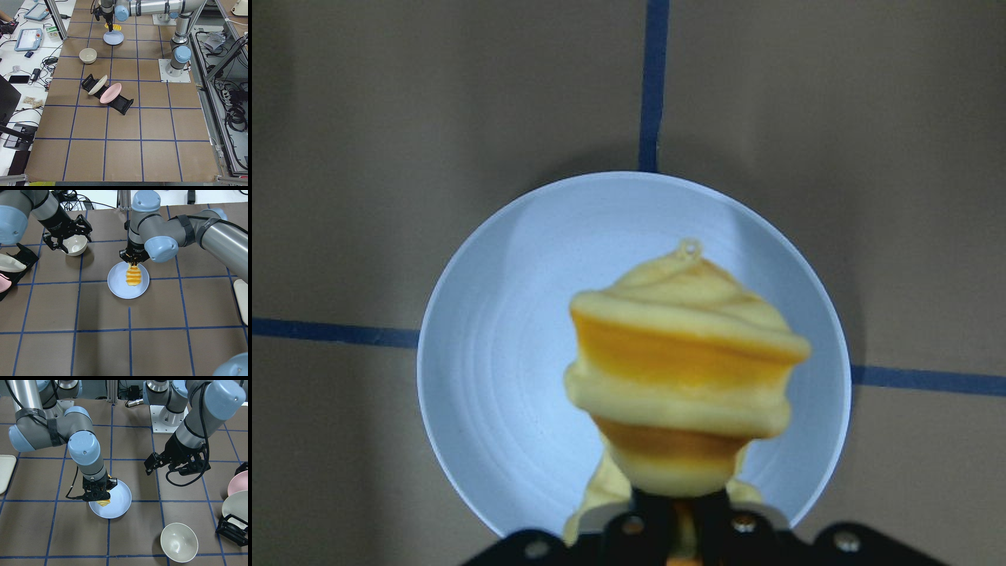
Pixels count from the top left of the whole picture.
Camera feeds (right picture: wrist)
Prompt: Tell me which of the plate seen at (499, 355) and the bread seen at (681, 377) sits nearer to the lens. Reply in plain English.
Response: Closer: the bread

Prompt: How far is the spot at pixel (340, 549) from where the picture was taken (centimetres)? Reply in plain English.
Response: I'd say 32 cm.

Prompt: the depth at the spot at pixel (560, 324) (centimetres)? Reply in plain English.
Response: Somewhere near 28 cm.

Prompt: Let me know the depth of the spot at pixel (975, 163). Answer in centimetres. Reply in plain English.
Response: It's 24 cm away.

Prompt: Could you check if the spot at pixel (478, 425) is closer to the camera than 20 cm? Return a boolean.
Response: False

Prompt: Which is at a greater distance from the camera, the spot at pixel (852, 168) or the spot at pixel (320, 361)? Reply in plain English.
Response: That's the spot at pixel (320, 361).

